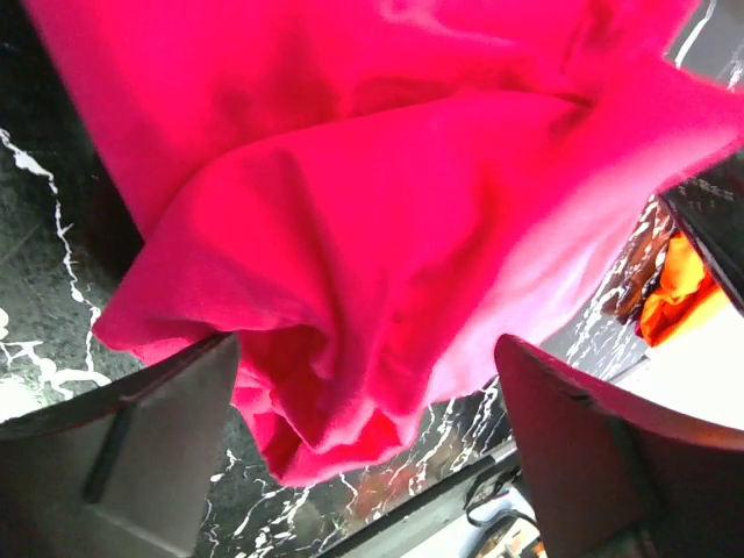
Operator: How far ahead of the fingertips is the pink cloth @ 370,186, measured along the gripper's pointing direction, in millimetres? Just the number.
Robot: 22
